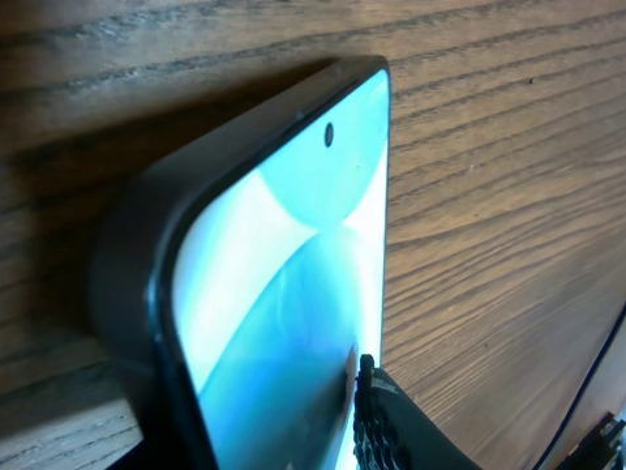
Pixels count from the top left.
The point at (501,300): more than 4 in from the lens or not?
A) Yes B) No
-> A)
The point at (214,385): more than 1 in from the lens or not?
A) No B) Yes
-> B)
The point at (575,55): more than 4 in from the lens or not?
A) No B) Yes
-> B)
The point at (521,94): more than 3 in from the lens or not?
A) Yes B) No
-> A)
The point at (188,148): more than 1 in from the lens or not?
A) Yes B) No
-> A)
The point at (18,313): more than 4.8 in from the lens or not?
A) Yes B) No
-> B)
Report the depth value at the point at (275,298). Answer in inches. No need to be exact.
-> 3 in
